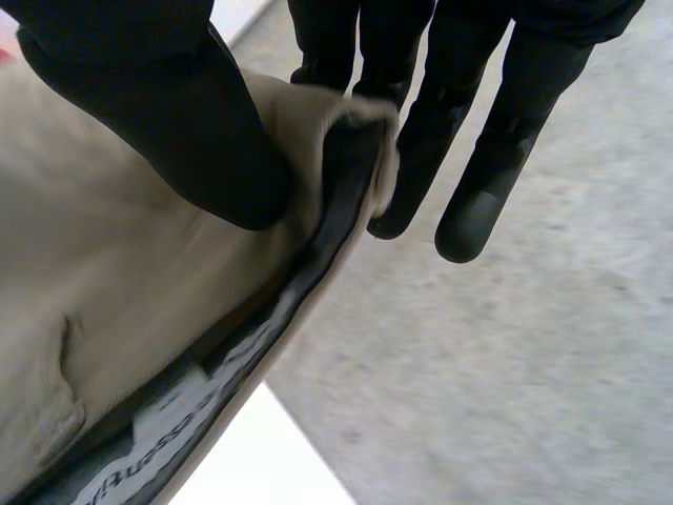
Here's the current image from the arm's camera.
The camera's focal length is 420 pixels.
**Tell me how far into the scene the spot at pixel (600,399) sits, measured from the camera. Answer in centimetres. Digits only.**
62.8

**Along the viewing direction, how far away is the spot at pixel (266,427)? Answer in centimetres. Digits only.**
68.0

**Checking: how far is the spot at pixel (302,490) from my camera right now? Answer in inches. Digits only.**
24.6

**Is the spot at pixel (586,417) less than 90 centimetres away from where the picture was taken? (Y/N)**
Y.

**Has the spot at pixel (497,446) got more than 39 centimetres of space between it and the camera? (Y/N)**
Y.

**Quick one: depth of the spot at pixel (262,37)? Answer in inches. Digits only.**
35.6

